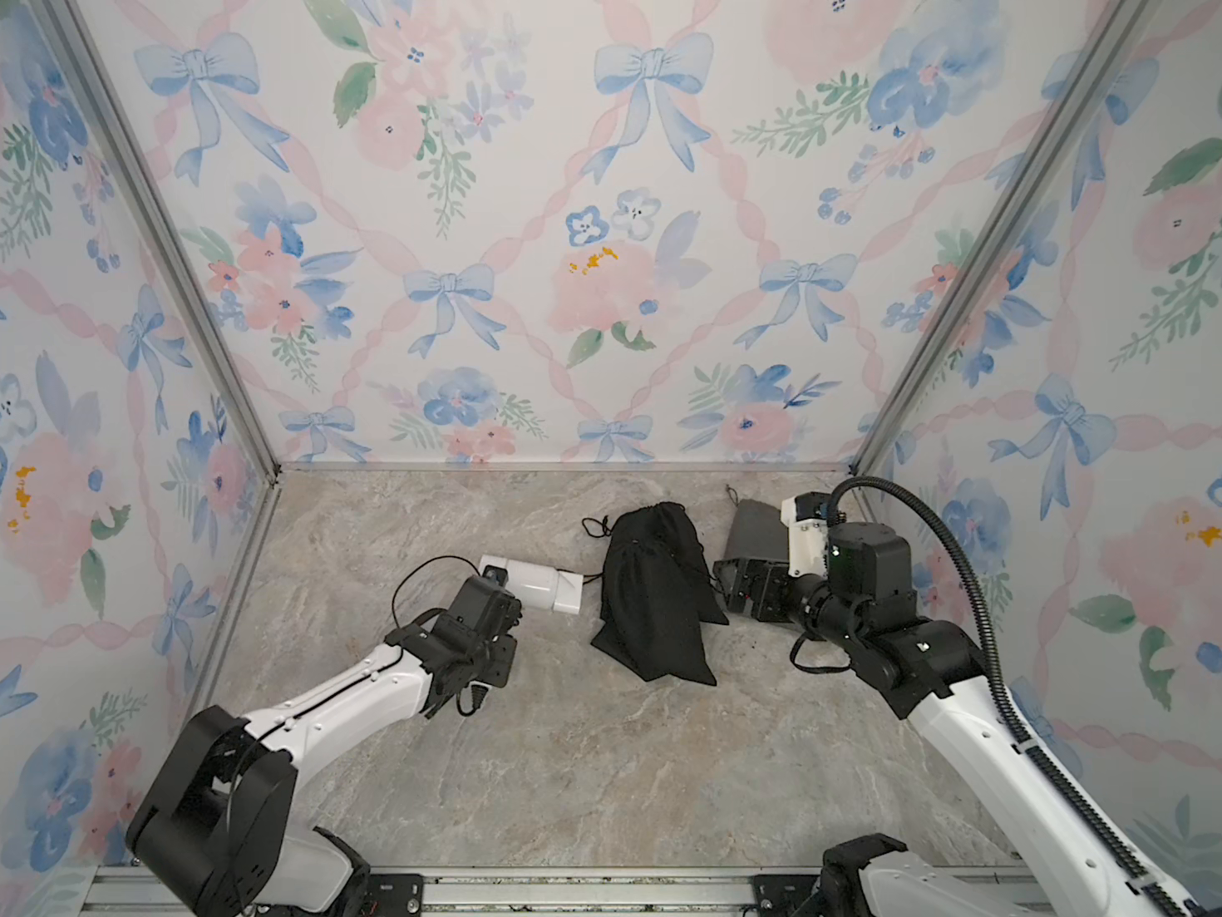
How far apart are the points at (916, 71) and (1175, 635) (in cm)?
71.2
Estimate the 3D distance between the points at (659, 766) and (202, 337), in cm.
96.1
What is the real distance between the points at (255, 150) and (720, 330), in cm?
73.4
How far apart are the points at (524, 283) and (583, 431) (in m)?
0.32
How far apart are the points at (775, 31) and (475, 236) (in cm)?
44.2
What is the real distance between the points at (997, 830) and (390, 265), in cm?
116.2
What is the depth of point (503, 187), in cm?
87.4
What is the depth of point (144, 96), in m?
0.77
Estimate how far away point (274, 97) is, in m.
0.79
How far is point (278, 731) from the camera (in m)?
0.47
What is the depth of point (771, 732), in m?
0.90
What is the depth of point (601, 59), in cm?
75.5
